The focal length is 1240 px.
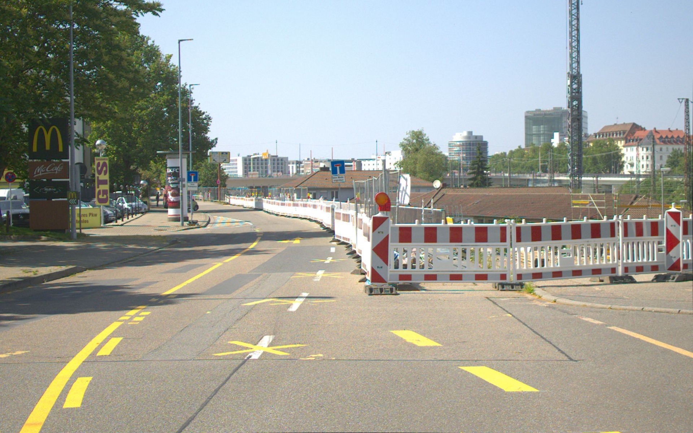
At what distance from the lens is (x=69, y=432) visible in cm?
794

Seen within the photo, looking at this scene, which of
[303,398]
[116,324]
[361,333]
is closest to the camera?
[303,398]

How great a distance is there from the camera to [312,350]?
12.1m

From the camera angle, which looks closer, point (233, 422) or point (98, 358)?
point (233, 422)

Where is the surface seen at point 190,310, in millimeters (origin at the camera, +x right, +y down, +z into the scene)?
(-2056, 1301, 16476)

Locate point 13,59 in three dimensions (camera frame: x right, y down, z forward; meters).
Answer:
(-11.69, -5.36, 43.69)

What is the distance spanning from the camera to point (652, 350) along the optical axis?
39.1 feet

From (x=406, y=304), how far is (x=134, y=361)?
21.4 ft

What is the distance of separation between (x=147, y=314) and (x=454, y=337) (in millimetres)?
4816

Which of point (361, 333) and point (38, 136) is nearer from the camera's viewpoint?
point (361, 333)

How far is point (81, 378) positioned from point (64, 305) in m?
8.05

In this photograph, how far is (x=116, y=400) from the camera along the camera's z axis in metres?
9.26

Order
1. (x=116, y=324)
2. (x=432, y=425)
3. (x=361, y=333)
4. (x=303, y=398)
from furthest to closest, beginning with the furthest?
(x=116, y=324) > (x=361, y=333) > (x=303, y=398) > (x=432, y=425)

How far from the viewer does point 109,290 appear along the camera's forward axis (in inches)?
831

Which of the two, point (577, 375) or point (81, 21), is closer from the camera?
point (577, 375)

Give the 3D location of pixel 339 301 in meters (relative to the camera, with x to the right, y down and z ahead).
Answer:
(-0.07, 1.26, 17.55)

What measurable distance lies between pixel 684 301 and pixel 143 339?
7720 millimetres

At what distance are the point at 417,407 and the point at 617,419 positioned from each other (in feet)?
4.58

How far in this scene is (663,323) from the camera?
14.2 m

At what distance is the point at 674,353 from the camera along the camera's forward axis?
11.6 meters

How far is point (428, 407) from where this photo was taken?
8.68m

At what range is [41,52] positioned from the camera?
43.9 meters

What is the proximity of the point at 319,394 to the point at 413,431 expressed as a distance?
4.91 feet
